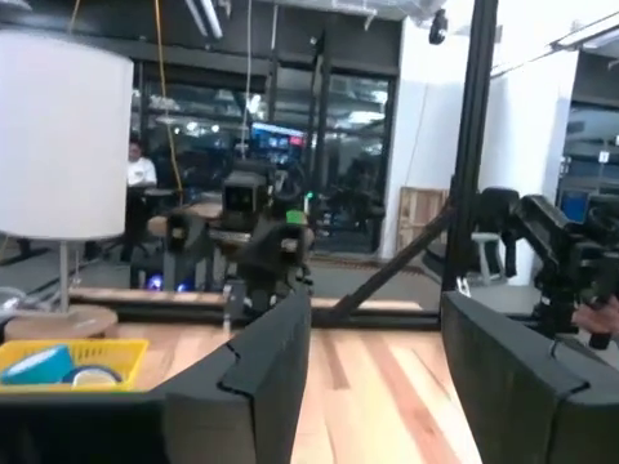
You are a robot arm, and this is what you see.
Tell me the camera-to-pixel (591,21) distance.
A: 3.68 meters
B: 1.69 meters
A

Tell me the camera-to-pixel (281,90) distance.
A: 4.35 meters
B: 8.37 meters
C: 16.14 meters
A

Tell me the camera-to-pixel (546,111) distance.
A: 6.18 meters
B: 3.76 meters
B

